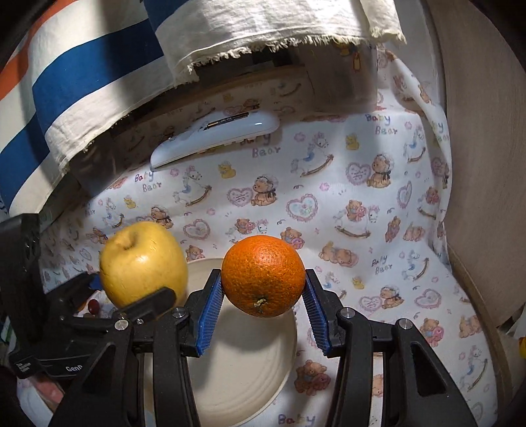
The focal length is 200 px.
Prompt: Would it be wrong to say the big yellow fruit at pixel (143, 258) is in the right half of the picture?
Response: Yes.

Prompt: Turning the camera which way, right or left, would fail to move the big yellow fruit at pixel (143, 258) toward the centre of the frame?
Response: Right.

